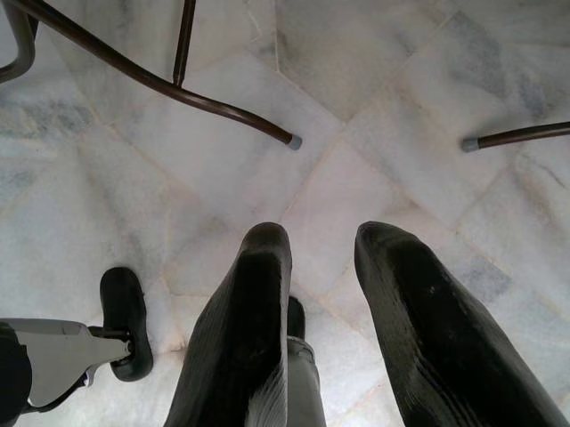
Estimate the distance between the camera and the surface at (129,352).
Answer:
59.1 centimeters
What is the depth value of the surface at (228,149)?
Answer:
68.1 centimeters
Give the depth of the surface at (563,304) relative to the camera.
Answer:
63.9 centimeters
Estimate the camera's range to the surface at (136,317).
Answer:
61.9 centimeters
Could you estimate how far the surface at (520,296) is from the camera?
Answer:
64.2 centimeters
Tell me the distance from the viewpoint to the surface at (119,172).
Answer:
67.7 centimeters
